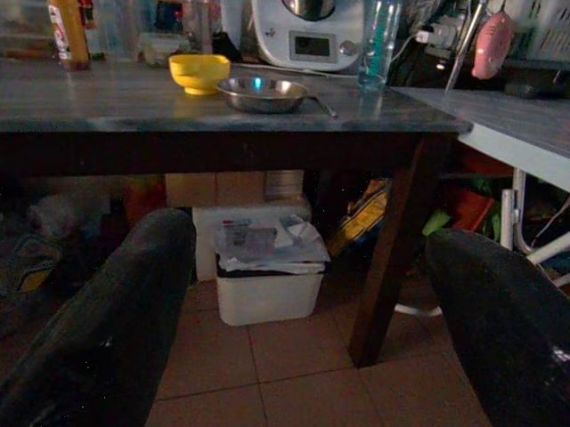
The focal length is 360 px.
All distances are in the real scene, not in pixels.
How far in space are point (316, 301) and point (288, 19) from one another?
32.96 inches

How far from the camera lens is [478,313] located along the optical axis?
76 millimetres

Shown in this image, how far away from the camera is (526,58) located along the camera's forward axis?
965mm

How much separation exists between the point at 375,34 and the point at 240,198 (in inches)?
22.87

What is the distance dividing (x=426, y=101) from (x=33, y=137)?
2.317 ft

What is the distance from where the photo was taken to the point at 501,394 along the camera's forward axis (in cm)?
6.8

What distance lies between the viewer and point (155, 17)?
955 mm

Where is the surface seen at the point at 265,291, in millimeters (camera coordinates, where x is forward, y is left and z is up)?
(1011, 64, -223)

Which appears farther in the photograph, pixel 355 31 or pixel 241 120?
pixel 355 31

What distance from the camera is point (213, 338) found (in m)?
1.03

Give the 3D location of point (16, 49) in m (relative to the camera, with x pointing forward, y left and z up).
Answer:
(0.764, 0.582, 0.348)

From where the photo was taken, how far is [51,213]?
0.98 metres

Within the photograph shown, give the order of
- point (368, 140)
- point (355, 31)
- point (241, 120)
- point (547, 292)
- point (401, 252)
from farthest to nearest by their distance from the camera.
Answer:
1. point (355, 31)
2. point (401, 252)
3. point (368, 140)
4. point (241, 120)
5. point (547, 292)

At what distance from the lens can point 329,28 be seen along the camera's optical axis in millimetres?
900

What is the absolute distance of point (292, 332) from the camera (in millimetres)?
1076

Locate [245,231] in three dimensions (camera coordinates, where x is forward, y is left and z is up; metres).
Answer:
(1.049, 0.126, -0.057)

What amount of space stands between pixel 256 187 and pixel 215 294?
15.23 inches

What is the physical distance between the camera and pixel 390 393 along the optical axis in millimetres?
934

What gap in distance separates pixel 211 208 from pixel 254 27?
508 millimetres

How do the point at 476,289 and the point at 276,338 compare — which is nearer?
the point at 476,289

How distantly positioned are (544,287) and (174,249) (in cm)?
7.7

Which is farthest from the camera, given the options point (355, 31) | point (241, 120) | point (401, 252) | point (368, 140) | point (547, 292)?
point (355, 31)

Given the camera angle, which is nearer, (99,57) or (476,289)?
(476,289)
